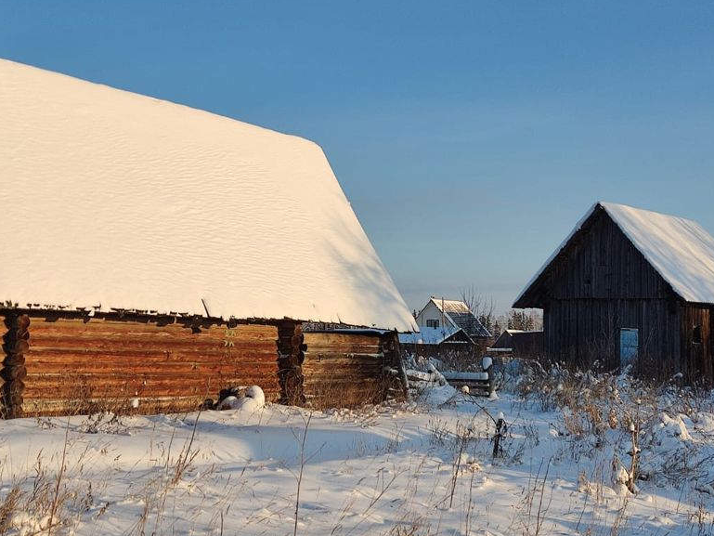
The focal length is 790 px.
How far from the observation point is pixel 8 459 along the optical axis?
830 centimetres

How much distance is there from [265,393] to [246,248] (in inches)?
115

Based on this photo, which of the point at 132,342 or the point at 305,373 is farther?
the point at 305,373

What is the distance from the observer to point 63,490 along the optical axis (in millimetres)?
6392

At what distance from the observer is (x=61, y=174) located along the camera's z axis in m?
14.3

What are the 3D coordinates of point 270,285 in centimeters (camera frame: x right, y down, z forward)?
(-166, 34, 1512)

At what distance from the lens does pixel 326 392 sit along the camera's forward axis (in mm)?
16310

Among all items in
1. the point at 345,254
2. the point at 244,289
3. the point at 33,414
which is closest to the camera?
the point at 33,414

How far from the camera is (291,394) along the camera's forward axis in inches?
620

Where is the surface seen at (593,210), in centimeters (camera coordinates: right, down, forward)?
(761, -185, 2560)

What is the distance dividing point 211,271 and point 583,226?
50.0 feet

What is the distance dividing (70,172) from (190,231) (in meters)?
2.46

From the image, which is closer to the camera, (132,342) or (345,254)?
(132,342)

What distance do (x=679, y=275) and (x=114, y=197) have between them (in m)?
17.4

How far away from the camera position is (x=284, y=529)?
18.7ft

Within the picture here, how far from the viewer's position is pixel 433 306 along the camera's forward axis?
229ft

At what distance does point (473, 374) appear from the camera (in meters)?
20.0

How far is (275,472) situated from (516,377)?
1651 centimetres

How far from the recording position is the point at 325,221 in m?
19.1

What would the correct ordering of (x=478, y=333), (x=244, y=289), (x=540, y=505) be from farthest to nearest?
(x=478, y=333) → (x=244, y=289) → (x=540, y=505)

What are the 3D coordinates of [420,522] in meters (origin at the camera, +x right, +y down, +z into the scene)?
(0.48, 1.92, 5.98)

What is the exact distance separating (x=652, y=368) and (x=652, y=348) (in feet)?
2.62

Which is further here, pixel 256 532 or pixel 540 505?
pixel 540 505
